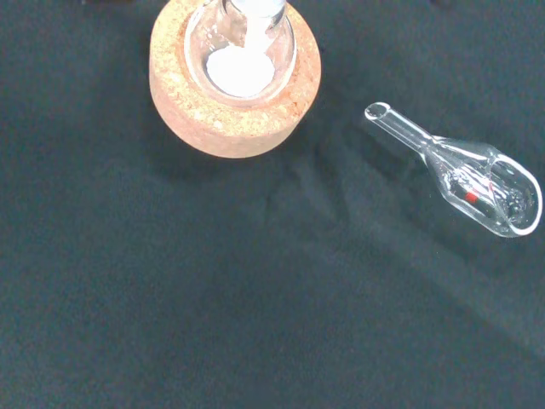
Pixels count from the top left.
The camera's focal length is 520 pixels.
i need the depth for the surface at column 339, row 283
Approx. 253 millimeters.
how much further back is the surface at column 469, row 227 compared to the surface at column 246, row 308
Approx. 44 millimeters.
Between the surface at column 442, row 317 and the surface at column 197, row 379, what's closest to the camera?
The surface at column 197, row 379.
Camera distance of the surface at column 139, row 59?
Approx. 254 millimeters.
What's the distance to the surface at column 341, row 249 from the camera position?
Approx. 258 millimeters.
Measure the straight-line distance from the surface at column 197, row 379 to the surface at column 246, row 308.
Approx. 37 millimeters.
